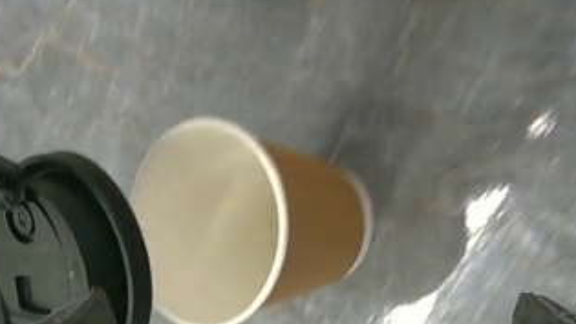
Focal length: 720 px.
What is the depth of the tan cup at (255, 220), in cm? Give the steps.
Physical span ≈ 7.3 cm
Edge pixels: (230, 123), (276, 300)
Span in the image = √((276 − 230)² + (300 − 123)²) = 183 px
Depth = focal length × physical span / span in the image = 720 × 7.3 / 183 = 28.7 cm
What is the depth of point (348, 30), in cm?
36.8
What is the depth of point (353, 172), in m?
0.366
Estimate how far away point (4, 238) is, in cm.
27.0
